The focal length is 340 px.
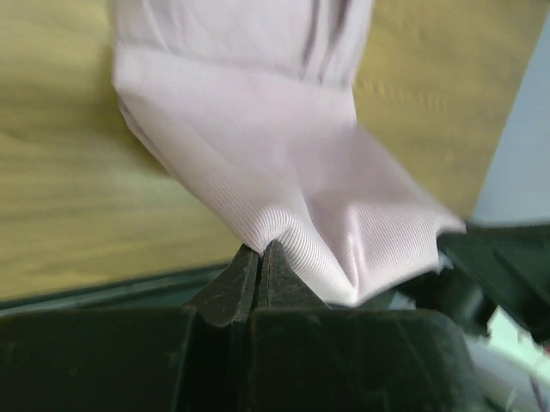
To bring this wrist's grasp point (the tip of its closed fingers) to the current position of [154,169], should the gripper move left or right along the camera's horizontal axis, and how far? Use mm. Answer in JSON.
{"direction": "left", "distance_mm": 85}

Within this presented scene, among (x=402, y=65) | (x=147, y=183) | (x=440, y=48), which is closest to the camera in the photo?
(x=147, y=183)

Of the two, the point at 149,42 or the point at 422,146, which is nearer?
the point at 149,42

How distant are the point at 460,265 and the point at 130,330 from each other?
0.23 metres

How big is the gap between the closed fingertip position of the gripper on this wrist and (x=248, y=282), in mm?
56

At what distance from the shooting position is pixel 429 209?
21.6cm

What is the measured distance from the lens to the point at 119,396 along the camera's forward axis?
0.094ft

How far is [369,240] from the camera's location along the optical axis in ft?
0.61

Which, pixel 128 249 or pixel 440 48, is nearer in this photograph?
pixel 128 249

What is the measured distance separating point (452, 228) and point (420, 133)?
0.27m

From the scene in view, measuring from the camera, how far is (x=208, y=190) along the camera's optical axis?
5.92 inches

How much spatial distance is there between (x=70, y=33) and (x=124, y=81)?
35mm

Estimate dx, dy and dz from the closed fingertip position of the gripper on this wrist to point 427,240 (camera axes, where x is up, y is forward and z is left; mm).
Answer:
(-2, 56, -98)

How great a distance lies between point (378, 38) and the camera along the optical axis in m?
0.34

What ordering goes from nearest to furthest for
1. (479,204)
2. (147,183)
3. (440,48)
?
(147,183) < (440,48) < (479,204)

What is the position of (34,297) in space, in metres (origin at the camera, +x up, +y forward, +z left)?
(-0.060, 0.229, 0.167)

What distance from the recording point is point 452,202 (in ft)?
1.98

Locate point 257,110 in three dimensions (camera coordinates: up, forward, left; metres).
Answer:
(0.081, 0.270, 0.016)

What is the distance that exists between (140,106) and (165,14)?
0.197ft

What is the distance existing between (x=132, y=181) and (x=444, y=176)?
19.11 inches

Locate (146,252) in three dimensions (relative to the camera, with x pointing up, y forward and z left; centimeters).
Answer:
(-3.4, 26.9, 10.5)

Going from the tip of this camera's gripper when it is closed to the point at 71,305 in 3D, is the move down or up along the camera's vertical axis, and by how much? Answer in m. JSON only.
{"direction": "down", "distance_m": 0.053}

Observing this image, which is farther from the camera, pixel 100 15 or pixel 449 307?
pixel 449 307

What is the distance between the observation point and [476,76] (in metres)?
0.49

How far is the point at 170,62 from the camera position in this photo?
0.724 ft

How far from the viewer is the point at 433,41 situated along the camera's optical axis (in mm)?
399

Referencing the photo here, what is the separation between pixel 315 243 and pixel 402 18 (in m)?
0.32
